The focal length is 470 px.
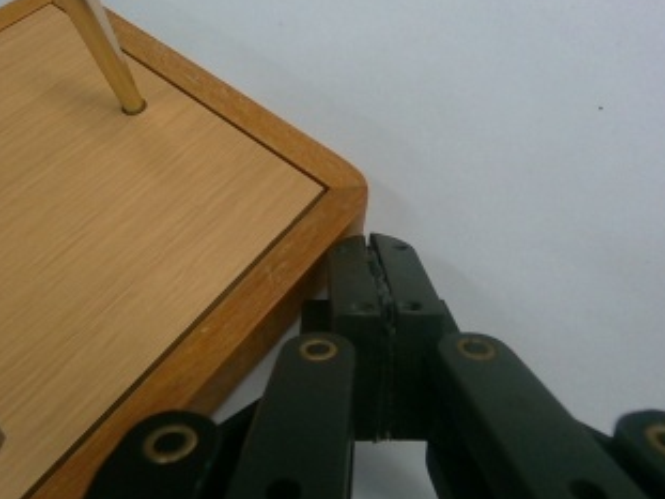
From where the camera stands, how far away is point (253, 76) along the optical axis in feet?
0.494

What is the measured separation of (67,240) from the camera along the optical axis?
0.097 meters

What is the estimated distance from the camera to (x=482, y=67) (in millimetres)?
155

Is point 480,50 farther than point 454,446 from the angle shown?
Yes

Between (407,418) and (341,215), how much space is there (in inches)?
1.77

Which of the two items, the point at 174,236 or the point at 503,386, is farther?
the point at 174,236

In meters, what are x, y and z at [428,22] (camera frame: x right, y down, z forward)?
(0.034, -0.081, 0.165)

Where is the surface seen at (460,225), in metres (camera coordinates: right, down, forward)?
(0.035, -0.006, 0.127)

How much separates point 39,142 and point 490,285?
115mm

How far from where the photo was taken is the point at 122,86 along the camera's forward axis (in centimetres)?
10.8

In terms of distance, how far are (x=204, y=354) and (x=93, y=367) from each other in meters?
0.020

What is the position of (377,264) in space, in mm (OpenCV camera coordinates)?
(9, 3, 89)

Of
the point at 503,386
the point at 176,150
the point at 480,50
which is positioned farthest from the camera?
the point at 480,50

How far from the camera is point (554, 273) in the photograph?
0.121 m

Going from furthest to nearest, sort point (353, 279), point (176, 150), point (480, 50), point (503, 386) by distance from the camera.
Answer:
point (480, 50) → point (176, 150) → point (353, 279) → point (503, 386)

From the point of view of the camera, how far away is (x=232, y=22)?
6.39 inches

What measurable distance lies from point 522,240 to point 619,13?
0.360ft

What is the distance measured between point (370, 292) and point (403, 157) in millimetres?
69

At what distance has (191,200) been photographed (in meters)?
0.103

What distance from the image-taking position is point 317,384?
6.2 cm

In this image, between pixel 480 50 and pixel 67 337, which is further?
pixel 480 50

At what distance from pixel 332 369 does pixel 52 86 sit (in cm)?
10.6

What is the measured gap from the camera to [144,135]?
0.110m
